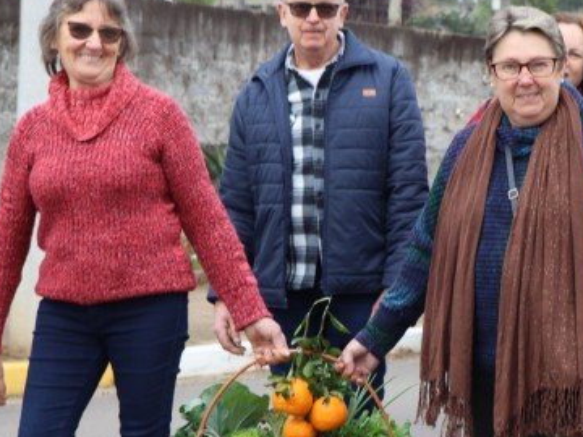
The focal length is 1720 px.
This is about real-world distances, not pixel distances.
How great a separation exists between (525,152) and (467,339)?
1.63 feet

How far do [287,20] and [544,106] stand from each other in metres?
1.55

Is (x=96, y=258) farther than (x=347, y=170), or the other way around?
(x=347, y=170)

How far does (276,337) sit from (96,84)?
877mm

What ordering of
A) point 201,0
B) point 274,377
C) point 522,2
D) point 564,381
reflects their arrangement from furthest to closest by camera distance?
1. point 522,2
2. point 201,0
3. point 274,377
4. point 564,381

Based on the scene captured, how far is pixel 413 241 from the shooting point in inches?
183

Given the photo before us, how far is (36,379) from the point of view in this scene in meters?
4.80

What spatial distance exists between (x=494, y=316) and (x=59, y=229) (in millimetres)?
1268

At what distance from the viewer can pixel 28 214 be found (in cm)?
495

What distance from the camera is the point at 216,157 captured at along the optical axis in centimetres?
1539

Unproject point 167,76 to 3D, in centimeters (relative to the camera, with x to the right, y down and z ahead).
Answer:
(-108, -123, 1505)

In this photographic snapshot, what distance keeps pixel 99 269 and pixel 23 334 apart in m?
6.24

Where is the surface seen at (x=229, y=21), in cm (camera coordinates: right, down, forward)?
(-56, -176, 1546)

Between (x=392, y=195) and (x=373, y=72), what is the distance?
16.5 inches

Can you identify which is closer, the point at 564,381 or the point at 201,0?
the point at 564,381

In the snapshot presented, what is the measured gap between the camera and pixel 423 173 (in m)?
5.76

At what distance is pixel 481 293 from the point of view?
14.2 ft

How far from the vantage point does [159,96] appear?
4.91m

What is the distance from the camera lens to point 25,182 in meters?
4.87

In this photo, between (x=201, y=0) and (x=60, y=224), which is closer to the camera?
(x=60, y=224)

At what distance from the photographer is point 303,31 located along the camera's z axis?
565cm

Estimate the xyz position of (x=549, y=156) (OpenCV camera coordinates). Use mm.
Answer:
(643, -155, 4288)

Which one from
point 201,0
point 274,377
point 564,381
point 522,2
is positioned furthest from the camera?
point 522,2
